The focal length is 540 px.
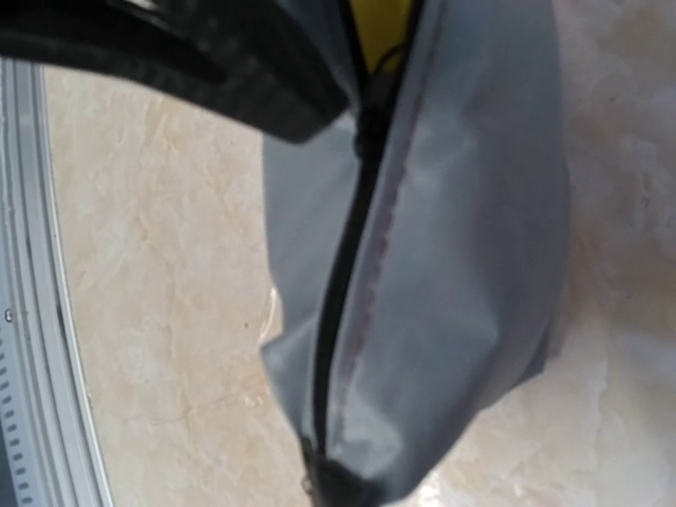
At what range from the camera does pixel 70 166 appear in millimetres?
340

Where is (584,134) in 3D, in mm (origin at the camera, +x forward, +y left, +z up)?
(170, -85, 40)

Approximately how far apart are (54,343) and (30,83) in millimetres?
210

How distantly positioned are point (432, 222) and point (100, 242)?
276 millimetres

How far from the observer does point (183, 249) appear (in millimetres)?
271

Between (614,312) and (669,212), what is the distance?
0.036m

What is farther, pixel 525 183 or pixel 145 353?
pixel 145 353

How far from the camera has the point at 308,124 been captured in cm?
8.0

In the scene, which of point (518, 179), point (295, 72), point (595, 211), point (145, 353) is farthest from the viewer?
point (145, 353)

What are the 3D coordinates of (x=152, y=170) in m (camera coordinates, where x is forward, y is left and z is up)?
(0.290, 0.100, 0.046)

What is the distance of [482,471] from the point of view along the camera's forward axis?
0.182 meters

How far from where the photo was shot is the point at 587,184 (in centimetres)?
16.9

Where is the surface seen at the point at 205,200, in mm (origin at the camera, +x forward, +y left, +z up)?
(265, 64, 27)

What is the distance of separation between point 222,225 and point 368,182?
0.177m

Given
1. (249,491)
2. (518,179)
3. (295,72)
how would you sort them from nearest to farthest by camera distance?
(295,72) → (518,179) → (249,491)

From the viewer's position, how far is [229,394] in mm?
248

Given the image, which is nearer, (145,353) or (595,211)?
(595,211)

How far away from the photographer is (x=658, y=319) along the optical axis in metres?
0.154

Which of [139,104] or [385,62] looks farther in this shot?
[139,104]

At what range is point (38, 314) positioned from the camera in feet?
1.146

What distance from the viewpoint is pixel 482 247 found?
0.087m

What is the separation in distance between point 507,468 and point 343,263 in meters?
0.128

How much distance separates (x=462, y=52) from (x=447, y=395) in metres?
0.057
